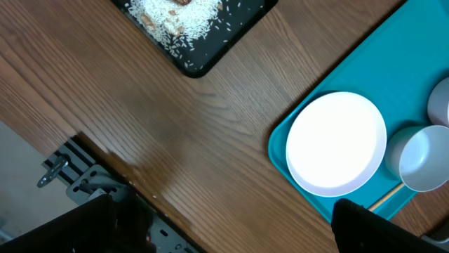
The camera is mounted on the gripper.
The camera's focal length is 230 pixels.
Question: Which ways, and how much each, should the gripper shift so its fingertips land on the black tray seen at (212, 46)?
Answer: 2 cm left, 3 cm up and 30 cm forward, gripper frame.

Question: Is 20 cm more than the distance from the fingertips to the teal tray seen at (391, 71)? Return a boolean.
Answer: False

